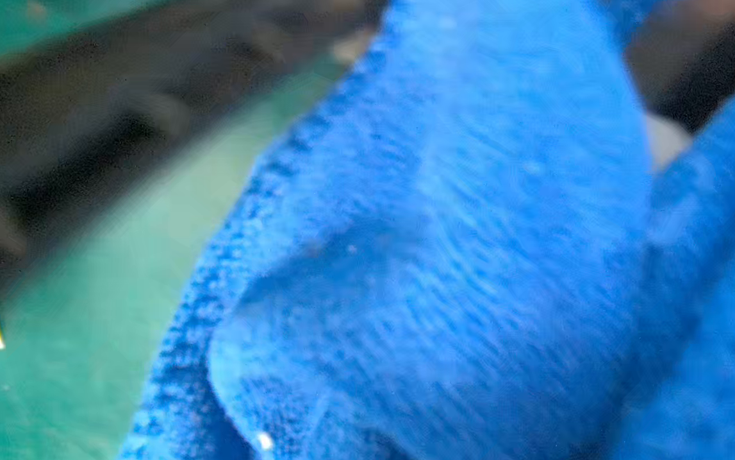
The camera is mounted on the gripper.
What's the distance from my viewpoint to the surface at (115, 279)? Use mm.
Depth: 118 mm.
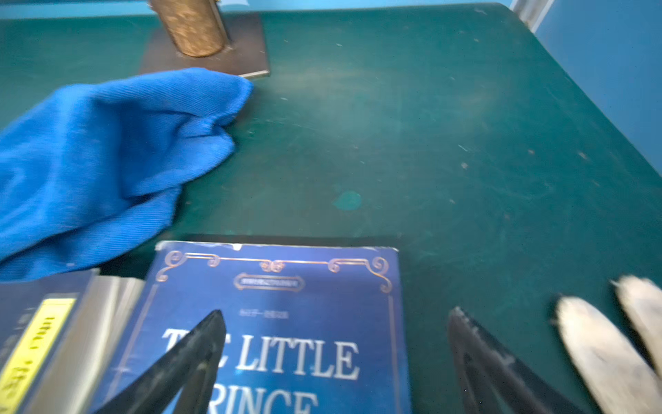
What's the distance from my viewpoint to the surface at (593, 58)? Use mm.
Depth: 253 mm.
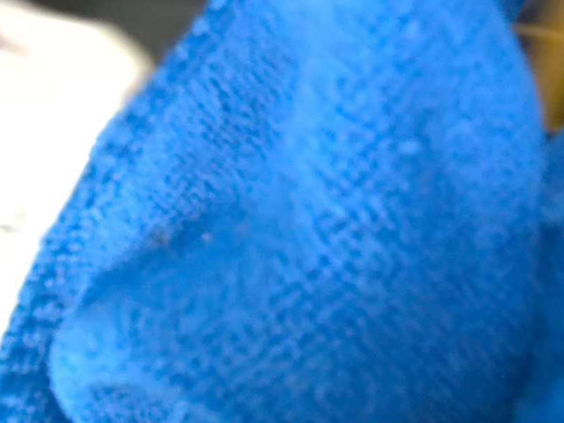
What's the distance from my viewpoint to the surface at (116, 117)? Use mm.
Depth: 76 mm.
